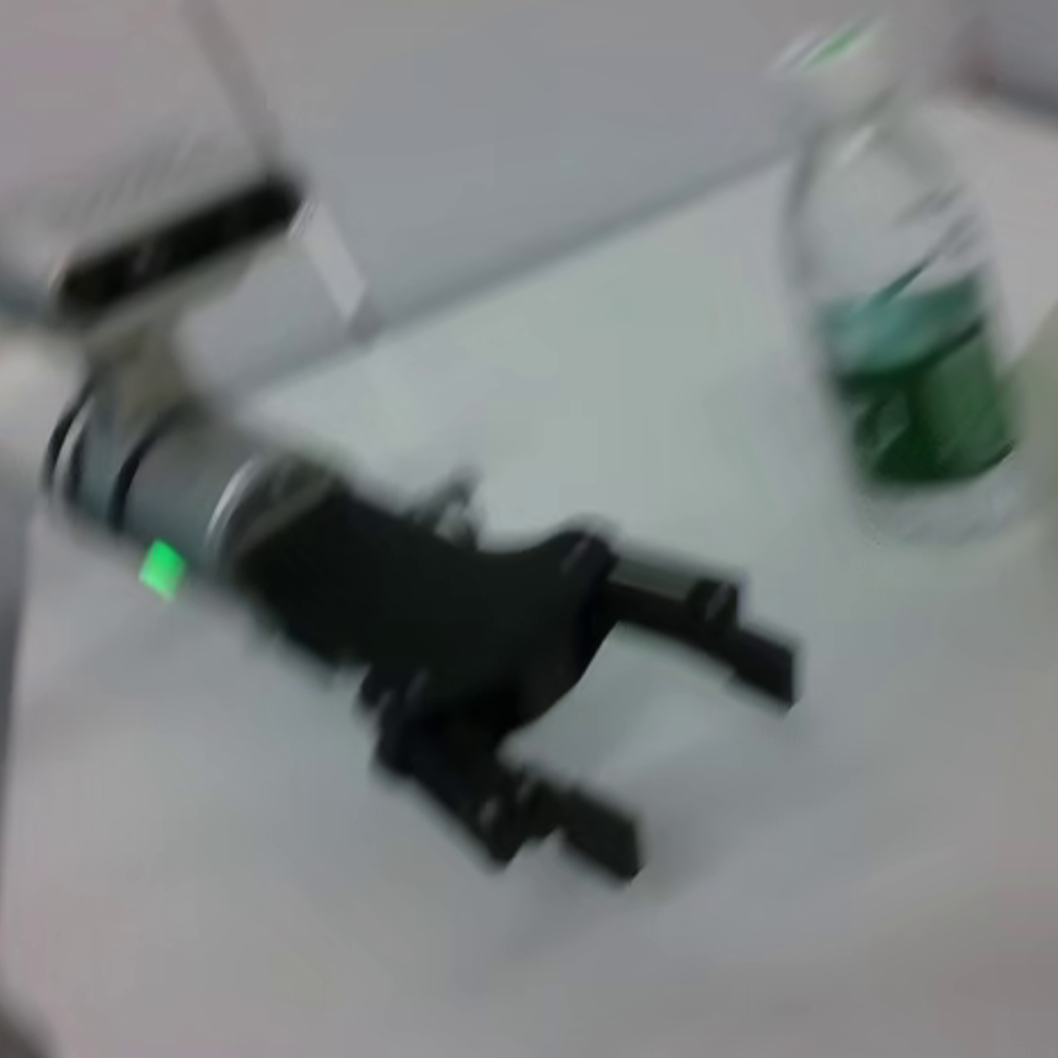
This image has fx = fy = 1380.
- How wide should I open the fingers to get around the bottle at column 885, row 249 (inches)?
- 2.4 inches
